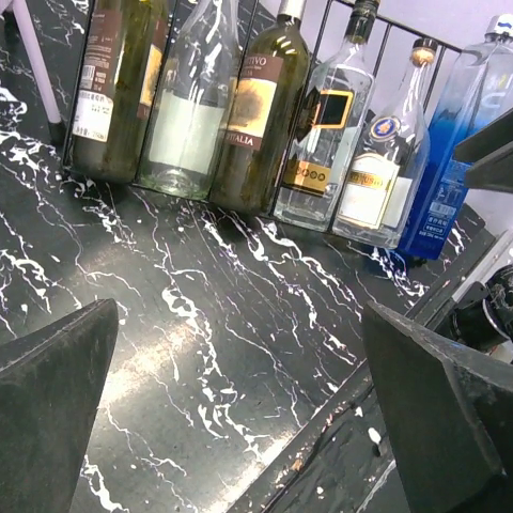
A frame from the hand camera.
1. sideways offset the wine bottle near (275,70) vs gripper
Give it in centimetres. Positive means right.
3.4
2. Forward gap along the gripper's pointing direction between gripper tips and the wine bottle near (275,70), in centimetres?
36.5
